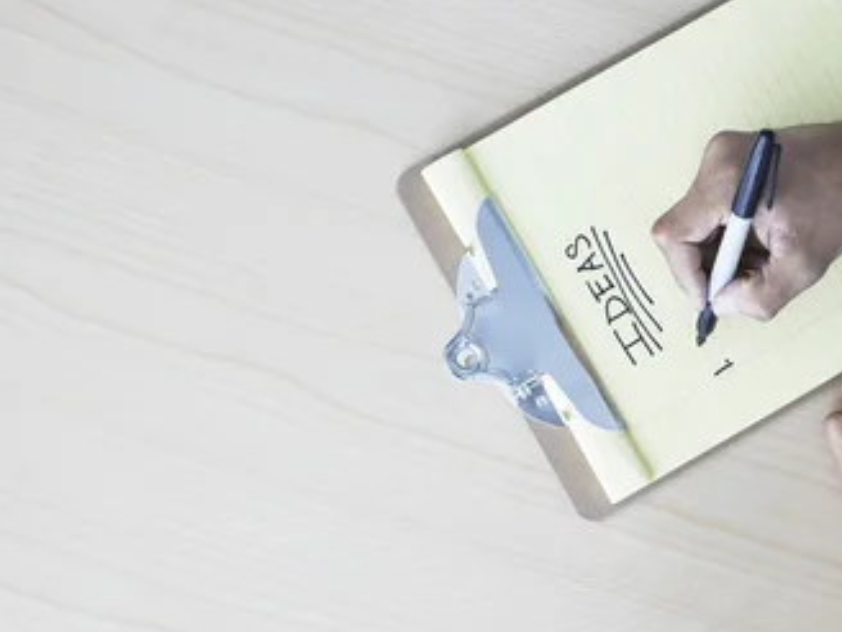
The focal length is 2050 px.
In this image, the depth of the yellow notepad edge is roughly 44 inches.
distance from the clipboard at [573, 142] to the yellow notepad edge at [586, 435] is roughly 6 inches
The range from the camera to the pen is 42 inches.
